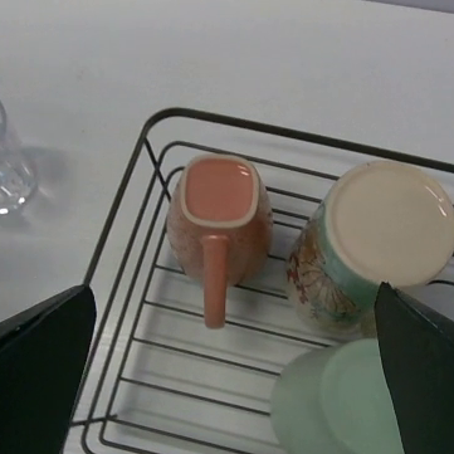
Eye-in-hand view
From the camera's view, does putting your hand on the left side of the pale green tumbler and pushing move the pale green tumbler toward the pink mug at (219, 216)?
No.
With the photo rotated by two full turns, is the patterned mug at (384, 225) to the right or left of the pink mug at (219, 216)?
Right.
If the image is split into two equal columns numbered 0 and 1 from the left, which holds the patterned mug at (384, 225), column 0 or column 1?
Column 1.
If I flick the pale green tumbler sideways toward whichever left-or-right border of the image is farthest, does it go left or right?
Left.
